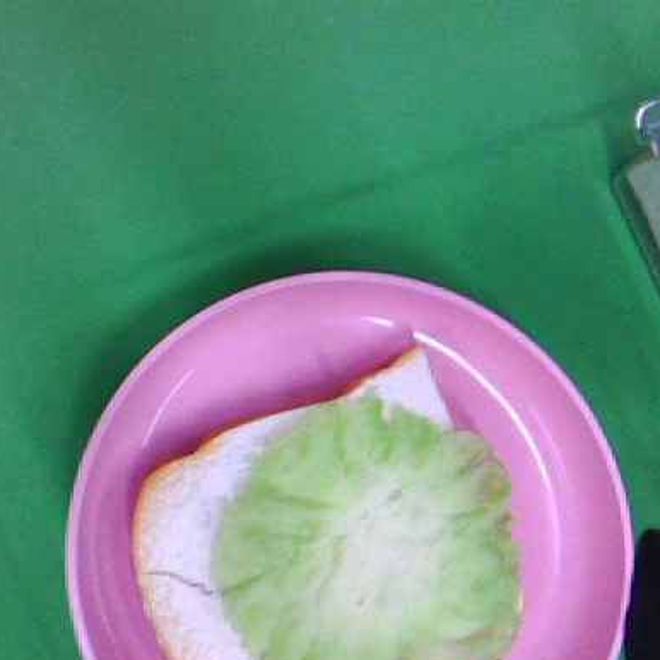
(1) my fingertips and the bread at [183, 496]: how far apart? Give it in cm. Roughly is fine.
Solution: 19
